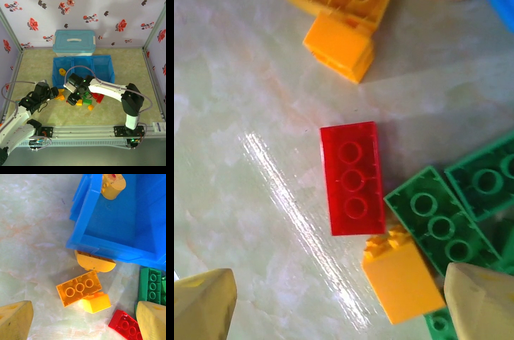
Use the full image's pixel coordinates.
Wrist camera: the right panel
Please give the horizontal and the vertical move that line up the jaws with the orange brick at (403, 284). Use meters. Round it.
right 0.04; down 0.04
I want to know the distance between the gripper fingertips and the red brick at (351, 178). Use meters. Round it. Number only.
0.08
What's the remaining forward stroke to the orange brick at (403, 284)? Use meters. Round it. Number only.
0.04
